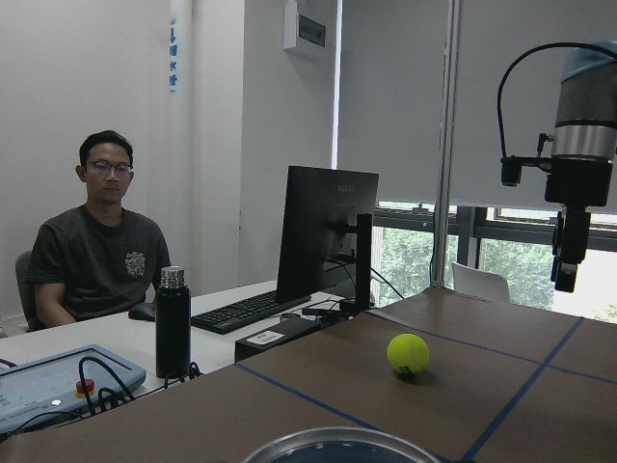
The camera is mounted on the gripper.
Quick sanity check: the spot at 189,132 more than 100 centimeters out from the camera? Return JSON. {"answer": true}
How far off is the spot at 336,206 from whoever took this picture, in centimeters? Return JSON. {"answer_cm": 117.7}
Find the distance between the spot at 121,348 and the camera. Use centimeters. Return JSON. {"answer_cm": 106.4}
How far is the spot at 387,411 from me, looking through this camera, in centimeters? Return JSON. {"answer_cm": 63.0}
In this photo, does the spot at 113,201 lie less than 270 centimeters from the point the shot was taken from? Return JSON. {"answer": true}
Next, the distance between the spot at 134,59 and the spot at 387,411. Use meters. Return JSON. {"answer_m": 2.490}
